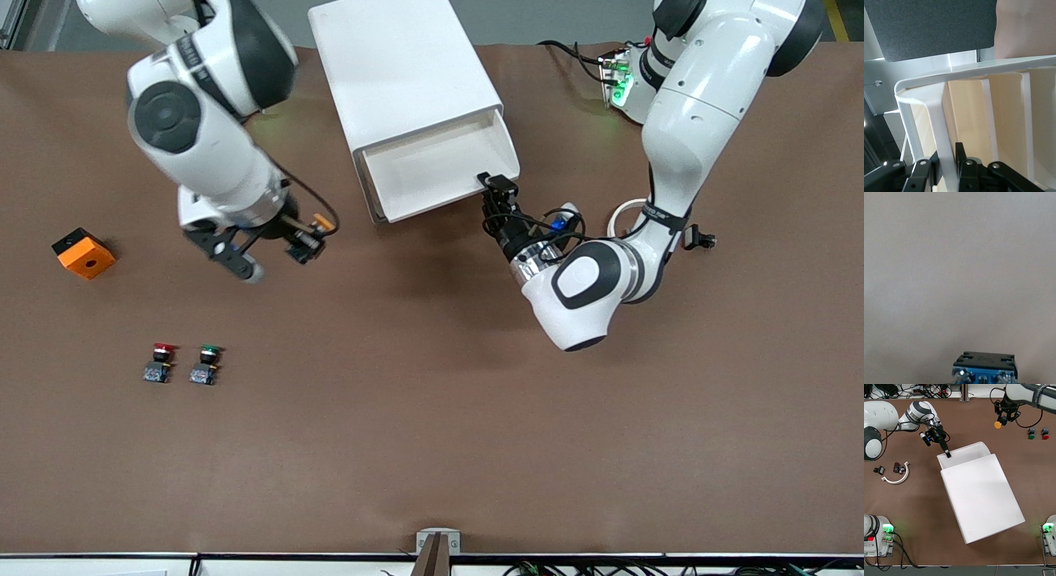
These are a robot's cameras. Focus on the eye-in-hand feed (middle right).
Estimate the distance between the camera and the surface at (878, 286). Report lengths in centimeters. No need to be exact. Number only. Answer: 48
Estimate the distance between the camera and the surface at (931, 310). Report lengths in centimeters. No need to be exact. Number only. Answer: 47
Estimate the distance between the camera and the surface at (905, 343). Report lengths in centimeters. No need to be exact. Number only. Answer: 49
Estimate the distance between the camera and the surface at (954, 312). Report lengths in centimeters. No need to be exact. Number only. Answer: 46
